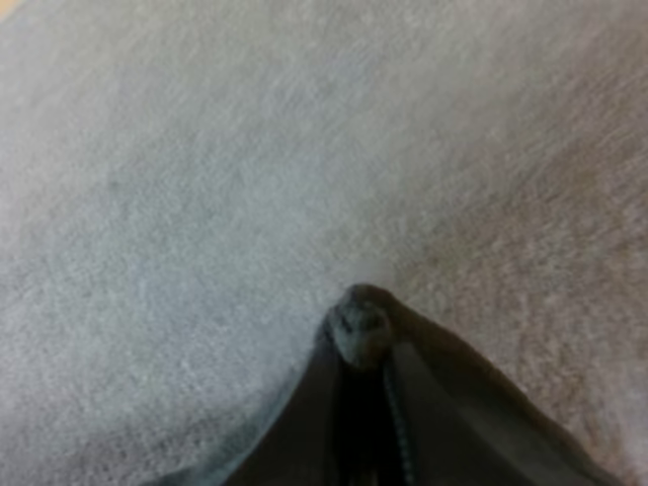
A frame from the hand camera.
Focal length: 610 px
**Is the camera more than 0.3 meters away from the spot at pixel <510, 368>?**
no

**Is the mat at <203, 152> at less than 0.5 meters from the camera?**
yes

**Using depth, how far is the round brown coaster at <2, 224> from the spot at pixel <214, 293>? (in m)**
This photo doesn't show any round brown coaster.

